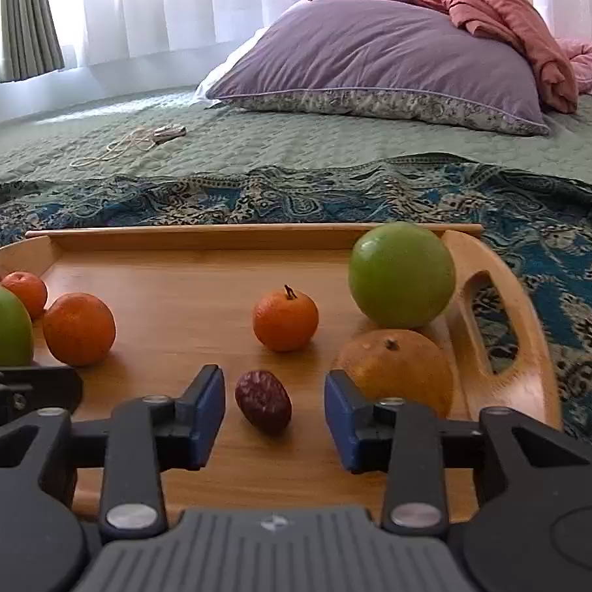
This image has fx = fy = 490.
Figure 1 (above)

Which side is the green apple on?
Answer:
right
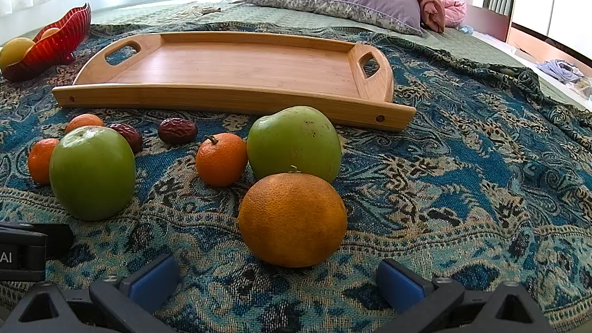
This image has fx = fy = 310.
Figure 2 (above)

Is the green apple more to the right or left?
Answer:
left
